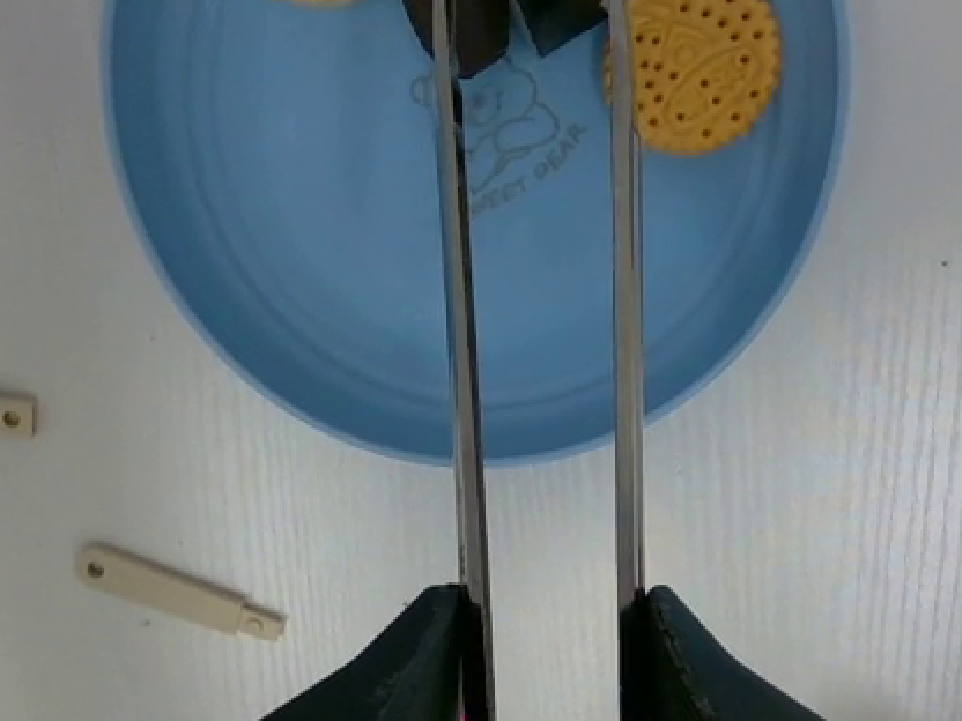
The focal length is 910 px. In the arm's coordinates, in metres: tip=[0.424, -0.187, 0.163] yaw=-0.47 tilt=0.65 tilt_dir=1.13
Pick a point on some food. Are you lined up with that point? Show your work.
Food: at (704, 28)
Spot straight below the gripper: (565, 466)
Gap right in the picture ≈ 0.038 m
Gap up in the picture ≈ 0.120 m
Picture right, in the arm's axes = (cos(yaw), sin(yaw)) = (cos(-0.47), sin(-0.47)) = (0.892, -0.453)
Picture up, in the arm's axes = (-sin(yaw), cos(yaw)) = (0.453, 0.892)
Move = gap right * picture right + gap up * picture up = 0.038 * (0.892, -0.453) + 0.120 * (0.453, 0.892) = (0.088, 0.090) m
New position = tip + move = (0.424, -0.187) + (0.088, 0.090) = (0.512, -0.097) m
Length of the move = sqrt(0.088^2 + 0.090^2) = 0.126 m
Lined up (within 0.02 m)? 0.126 >= 0.02, so no
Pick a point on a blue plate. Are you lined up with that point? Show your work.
Blue plate: at (271, 128)
Spot straight below the gripper: (565, 466)
Gap right in the picture ≈ -0.086 m
Gap up in the picture ≈ 0.100 m
Picture right, in the arm's axes = (cos(yaw), sin(yaw)) = (cos(-0.47), sin(-0.47)) = (0.892, -0.453)
Picture up, in the arm's axes = (-sin(yaw), cos(yaw)) = (0.453, 0.892)
Move = gap right * picture right + gap up * picture up = -0.086 * (0.892, -0.453) + 0.100 * (0.453, 0.892) = (-0.031, 0.128) m
New position = tip + move = (0.424, -0.187) + (-0.031, 0.128) = (0.393, -0.059) m
Length of the move = sqrt((-0.031)^2 + 0.128^2) = 0.132 m
Lined up (within 0.02 m)? 0.132 >= 0.02, so no
